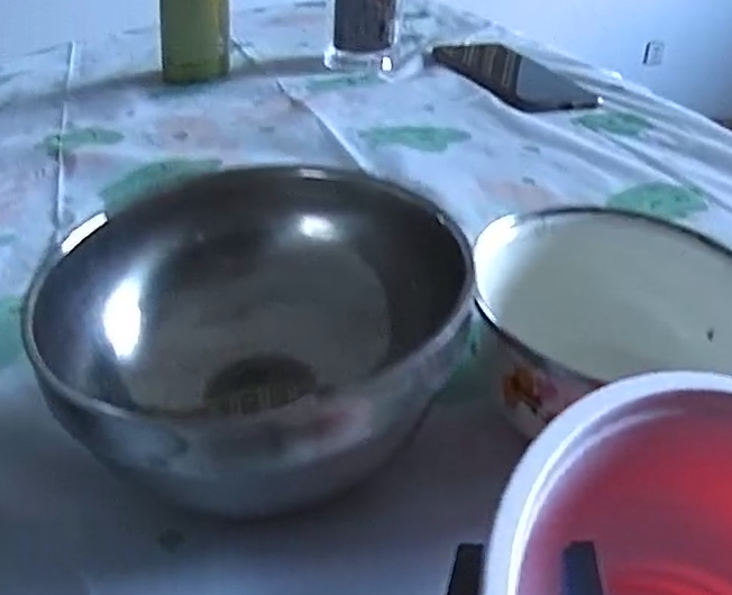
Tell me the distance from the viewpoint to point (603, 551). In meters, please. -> 0.138 meters from the camera.
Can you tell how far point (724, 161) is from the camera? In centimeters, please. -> Depth: 42.1 centimeters.
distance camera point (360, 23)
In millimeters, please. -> It's 544 millimeters away.
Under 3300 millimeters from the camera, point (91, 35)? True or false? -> True
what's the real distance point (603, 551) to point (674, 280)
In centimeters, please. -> Around 13.3 centimeters, point to point.
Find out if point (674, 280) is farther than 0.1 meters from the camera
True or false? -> True
